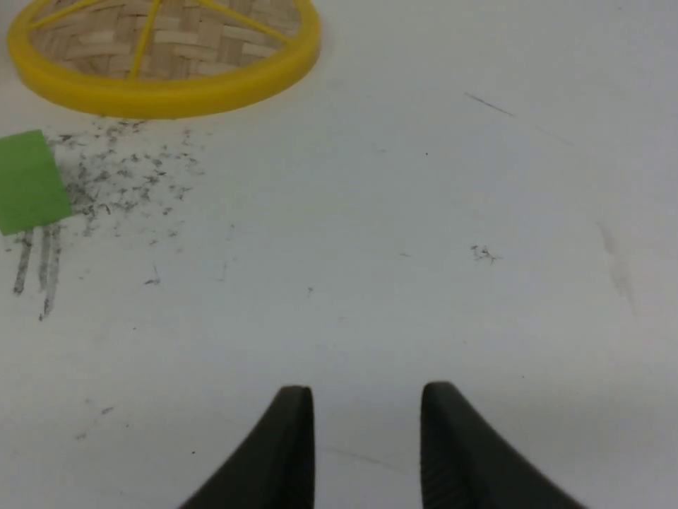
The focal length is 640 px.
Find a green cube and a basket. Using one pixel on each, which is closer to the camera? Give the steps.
Green cube: at (17, 170), depth ~ 31.2 cm
Basket: at (136, 59), depth ~ 42.3 cm
Comparison: 31.2 < 42.3
Closer: green cube
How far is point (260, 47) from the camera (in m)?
0.45
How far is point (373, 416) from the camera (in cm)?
25.7
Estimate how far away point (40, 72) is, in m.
0.42
